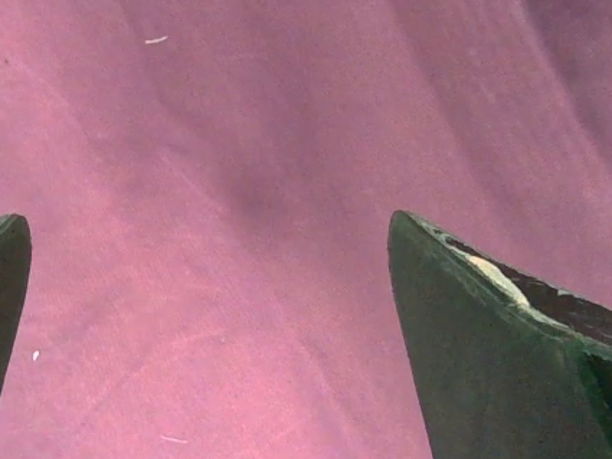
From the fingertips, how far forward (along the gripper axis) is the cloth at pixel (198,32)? Around 0.073 m
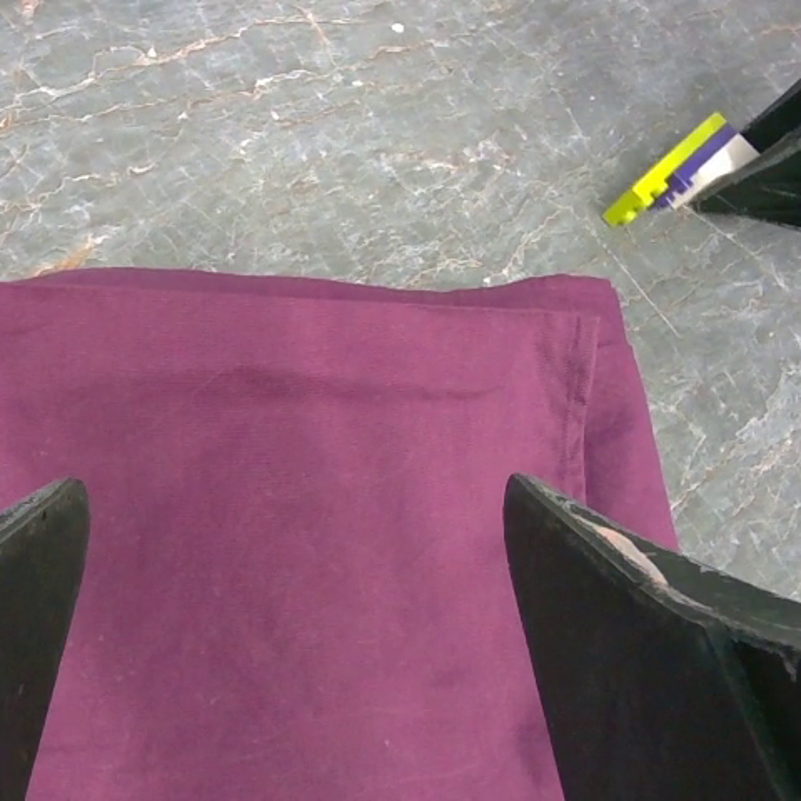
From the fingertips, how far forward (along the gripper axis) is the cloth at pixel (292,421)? Around 0.101 m
